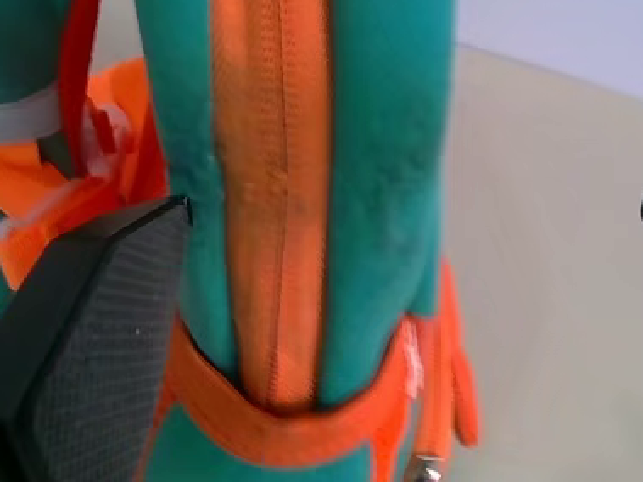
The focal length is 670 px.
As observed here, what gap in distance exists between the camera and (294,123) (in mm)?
98

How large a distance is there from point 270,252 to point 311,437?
39mm

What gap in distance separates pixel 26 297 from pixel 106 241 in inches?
0.42

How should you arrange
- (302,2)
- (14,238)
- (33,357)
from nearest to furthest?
1. (33,357)
2. (302,2)
3. (14,238)

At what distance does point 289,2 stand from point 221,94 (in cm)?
1.7

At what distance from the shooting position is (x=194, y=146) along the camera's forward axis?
0.337 feet

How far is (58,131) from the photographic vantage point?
19.7cm

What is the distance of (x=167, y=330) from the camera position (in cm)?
9.5

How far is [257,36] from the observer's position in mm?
95

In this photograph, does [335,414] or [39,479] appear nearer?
[39,479]

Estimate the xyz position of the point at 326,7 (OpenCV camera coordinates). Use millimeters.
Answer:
(1, -33, 93)

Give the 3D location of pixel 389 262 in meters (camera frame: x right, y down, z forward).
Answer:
(0.011, 0.003, 0.109)

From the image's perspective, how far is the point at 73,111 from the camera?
197mm

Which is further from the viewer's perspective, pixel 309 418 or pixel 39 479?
pixel 309 418

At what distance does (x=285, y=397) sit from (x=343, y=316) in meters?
0.019

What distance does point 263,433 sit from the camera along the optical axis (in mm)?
125

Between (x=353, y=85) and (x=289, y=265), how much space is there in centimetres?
3.1

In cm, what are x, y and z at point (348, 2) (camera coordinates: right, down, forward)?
(0.4, -3.4, 9.2)

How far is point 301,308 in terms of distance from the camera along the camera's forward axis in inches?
4.47

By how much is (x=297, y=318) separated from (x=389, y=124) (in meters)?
0.037

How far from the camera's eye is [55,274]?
0.242 ft

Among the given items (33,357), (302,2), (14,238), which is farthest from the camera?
(14,238)

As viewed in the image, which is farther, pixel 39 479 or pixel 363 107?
pixel 363 107
